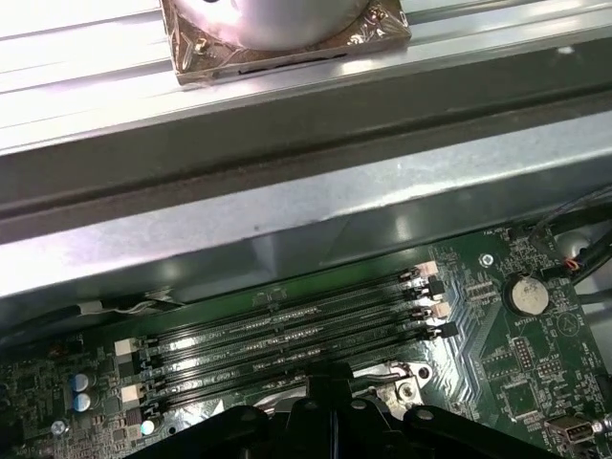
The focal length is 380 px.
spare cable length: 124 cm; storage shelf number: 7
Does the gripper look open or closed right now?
Closed, as far as visible
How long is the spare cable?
The spare cable is 124 cm long.
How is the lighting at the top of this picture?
Very bright and washed out
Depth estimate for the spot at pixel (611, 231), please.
About 22.8 cm
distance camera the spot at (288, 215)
About 5.2 cm
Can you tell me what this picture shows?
A black gripper reaches over a green circuit board with long memory slots and a round coin battery, next to shiny metal rails.
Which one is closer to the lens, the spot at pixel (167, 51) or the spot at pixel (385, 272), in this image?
The spot at pixel (385, 272)
